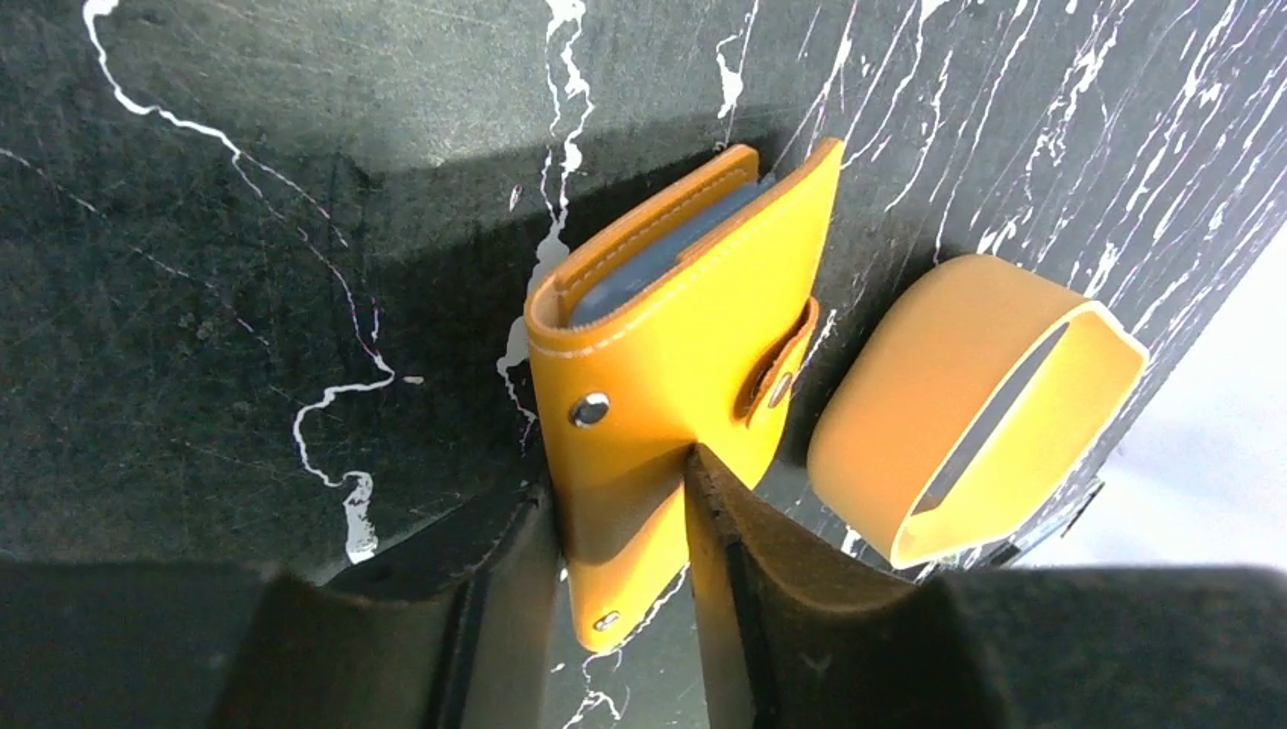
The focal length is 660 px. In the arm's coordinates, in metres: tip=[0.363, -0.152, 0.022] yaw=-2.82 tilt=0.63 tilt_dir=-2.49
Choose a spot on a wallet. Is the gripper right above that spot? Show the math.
Wallet: at (663, 375)
Spot straight below the gripper: (621, 448)
Offset right in the image ≈ -0.004 m
Offset up in the image ≈ 0.036 m
Image right, in the arm's axes = (cos(yaw), sin(yaw)) = (cos(-2.82), sin(-2.82)) = (-0.949, -0.316)
Image up, in the arm's axes = (-sin(yaw), cos(yaw)) = (0.316, -0.949)
Move = offset right · image right + offset up · image up = -0.004 · (-0.949, -0.316) + 0.036 · (0.316, -0.949) = (0.015, -0.033) m
Target = tip + move = (0.363, -0.152) + (0.015, -0.033) = (0.378, -0.185) m
Distance to move = √(0.015² + (-0.033)²) = 0.036 m
Lined up (within 0.02 m)? 0.036 ≥ 0.02, so no
